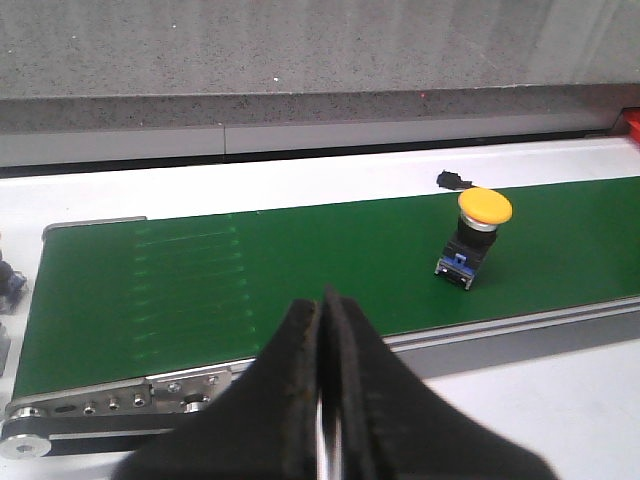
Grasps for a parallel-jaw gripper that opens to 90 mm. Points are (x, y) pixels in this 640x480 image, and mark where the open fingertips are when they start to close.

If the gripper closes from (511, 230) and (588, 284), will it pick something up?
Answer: No

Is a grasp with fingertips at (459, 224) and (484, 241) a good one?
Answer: No

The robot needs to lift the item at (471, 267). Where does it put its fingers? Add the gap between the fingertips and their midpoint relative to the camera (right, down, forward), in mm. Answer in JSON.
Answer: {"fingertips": [[444, 211], [501, 255]], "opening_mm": 55, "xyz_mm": [111, 11, 363]}

